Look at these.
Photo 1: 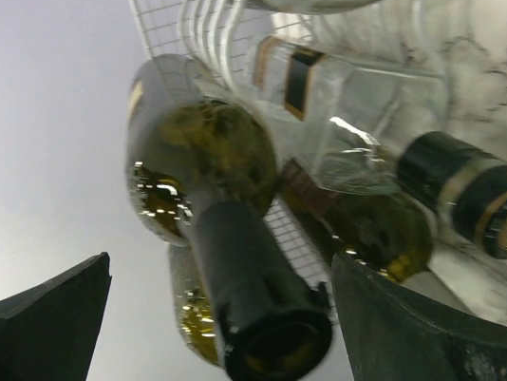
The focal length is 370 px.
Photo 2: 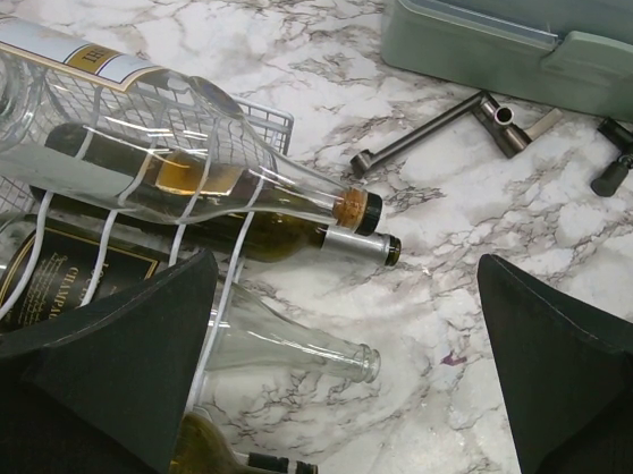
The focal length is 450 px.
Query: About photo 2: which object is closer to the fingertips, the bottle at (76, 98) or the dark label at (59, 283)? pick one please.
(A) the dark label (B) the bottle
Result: B
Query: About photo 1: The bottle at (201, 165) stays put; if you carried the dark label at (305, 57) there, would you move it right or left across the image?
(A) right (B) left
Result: B
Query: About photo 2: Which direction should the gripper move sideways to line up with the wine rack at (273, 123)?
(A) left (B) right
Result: A
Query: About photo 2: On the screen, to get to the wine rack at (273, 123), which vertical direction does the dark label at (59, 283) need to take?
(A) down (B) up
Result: B
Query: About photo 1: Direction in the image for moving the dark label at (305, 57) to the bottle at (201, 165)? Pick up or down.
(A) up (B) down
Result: B
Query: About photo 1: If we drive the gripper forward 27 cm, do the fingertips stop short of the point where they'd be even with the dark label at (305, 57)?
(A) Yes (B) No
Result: B
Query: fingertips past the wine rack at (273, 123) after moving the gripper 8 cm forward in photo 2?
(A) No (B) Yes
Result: A
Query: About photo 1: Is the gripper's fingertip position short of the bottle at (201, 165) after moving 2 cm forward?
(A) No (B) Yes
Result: B
